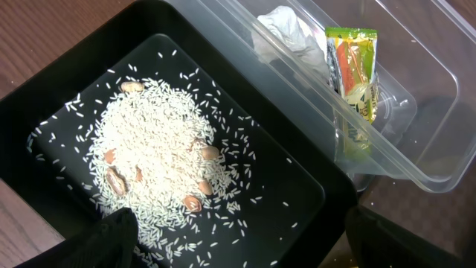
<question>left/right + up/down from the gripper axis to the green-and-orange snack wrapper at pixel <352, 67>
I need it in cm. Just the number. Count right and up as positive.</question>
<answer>(11.6, 2.6)</answer>
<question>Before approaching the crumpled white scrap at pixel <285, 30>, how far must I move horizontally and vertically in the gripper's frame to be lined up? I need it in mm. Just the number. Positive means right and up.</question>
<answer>(45, 61)</answer>
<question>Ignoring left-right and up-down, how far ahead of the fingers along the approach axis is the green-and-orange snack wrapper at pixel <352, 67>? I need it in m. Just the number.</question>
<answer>0.181</answer>
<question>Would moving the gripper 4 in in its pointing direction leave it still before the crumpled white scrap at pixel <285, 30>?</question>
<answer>Yep</answer>
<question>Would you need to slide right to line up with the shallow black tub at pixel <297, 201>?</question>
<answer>Yep</answer>
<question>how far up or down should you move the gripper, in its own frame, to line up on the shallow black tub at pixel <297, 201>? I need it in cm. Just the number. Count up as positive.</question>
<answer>-9.6</answer>
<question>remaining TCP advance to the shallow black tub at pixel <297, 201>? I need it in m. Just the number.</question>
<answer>0.119</answer>
